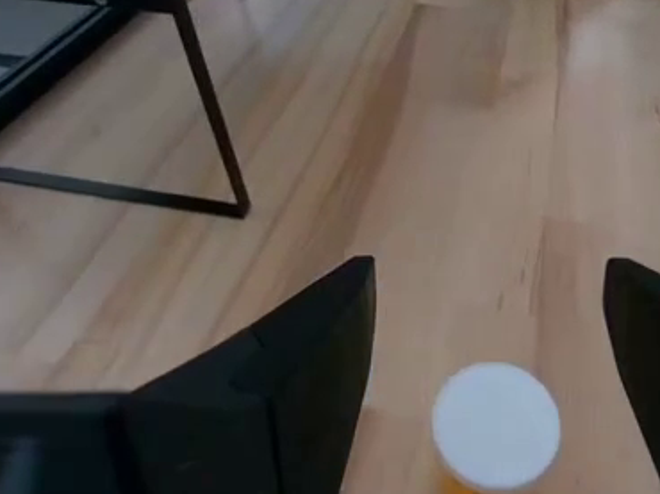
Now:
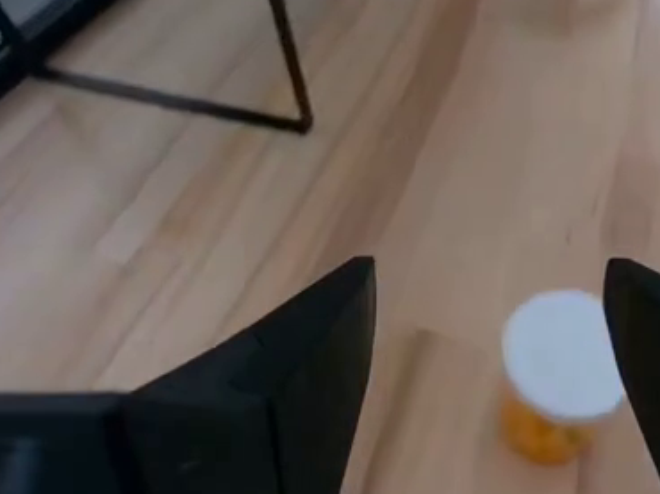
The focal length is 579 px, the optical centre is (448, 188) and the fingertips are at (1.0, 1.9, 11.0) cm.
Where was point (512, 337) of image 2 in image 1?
[442, 411]
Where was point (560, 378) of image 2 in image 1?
[487, 449]
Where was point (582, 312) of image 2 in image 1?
[506, 384]
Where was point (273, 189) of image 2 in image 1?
[212, 275]
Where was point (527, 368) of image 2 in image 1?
[455, 441]
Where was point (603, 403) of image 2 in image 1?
[529, 470]
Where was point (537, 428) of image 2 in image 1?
out of view
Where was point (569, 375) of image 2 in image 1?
[496, 445]
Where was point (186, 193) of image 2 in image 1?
[122, 284]
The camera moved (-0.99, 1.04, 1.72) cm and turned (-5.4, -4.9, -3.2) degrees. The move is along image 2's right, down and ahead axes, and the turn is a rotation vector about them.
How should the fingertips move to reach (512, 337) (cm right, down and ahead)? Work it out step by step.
Match in image 1: (442, 411)
Lens distortion: small
Corrected for the turn = (442, 411) rotated by (5.4, 4.9, 3.2) degrees = (480, 351)
Disparity in x = 480 - 512 = -32 px
Pixels from centre = 480 - 448 = 32 px
Depth = (focal length · move right - pixels from centre · move ahead) / disparity = (579 · (-0.99) - 32 · 1.72) / (-32) = (-573.21 - 55.04) / (-32) = -628.25 / (-32) = 19.6 cm
Right of the camera = (x - centre x) · depth / focal length = (512 - 448) · 19.6 / 579 = 2.2 cm
Down from the camera = (y - centre y) · depth / focal length = (337 - 188) · 19.6 / 579 = 5.0 cm
From the fingertips = (right, down, depth) - fingertips = (2.2, 5.0, 19.6) - (1.0, 1.9, 11.0) = (1.2, 3.1, 8.6) cm
Between the fingers? no
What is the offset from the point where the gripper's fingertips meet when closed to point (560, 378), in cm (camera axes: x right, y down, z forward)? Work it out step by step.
Match in image 1: (487, 449)
Lens distortion: small
Corrected for the turn = (487, 449) rotated by (5.4, 4.9, 3.2) degrees = (522, 391)
Disparity in x = 522 - 560 = -38 px
Pixels from centre = 522 - 448 = 74 px
Depth = (focal length · move right - pixels from centre · move ahead) / disparity = (579 · (-0.99) - 74 · 1.72) / (-38) = (-573.21 - 127.28) / (-38) = -700.49 / (-38) = 18.4 cm
Right of the camera = (x - centre x) · depth / focal length = (560 - 448) · 18.4 / 579 = 3.6 cm
Down from the camera = (y - centre y) · depth / focal length = (378 - 188) · 18.4 / 579 = 6.0 cm
From the fingertips = (right, down, depth) - fingertips = (3.6, 6.0, 18.4) - (1.0, 1.9, 11.0) = (2.6, 4.1, 7.4) cm
Between the fingers? no
